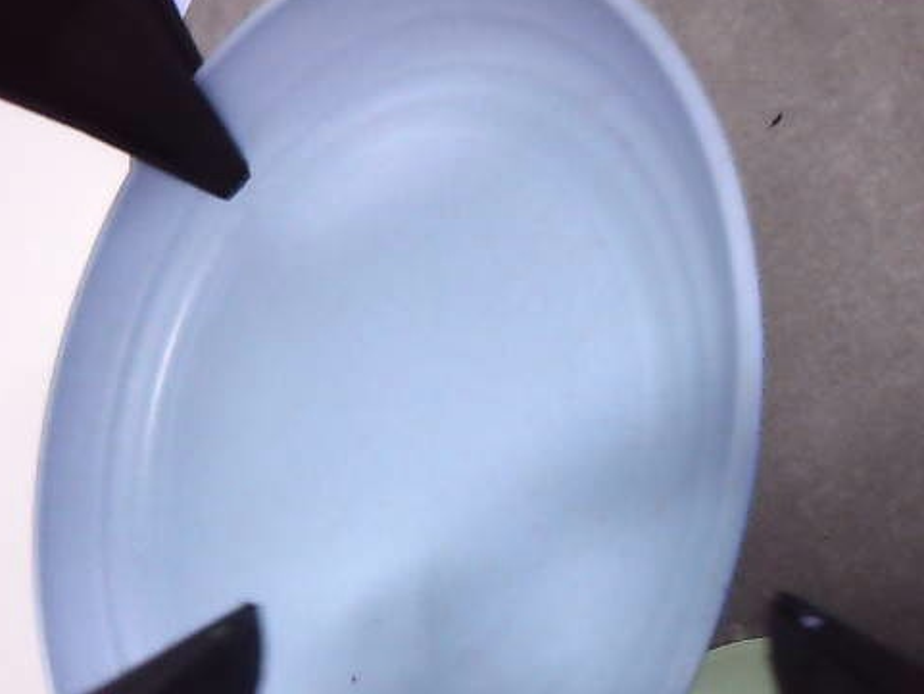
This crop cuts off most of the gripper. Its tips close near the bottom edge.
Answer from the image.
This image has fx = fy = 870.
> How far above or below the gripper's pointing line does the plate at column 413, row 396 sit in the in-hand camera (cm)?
1.8 centimetres up
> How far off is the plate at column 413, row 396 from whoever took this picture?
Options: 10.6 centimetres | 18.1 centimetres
18.1 centimetres
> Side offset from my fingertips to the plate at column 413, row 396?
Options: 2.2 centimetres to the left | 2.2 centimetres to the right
2.2 centimetres to the left
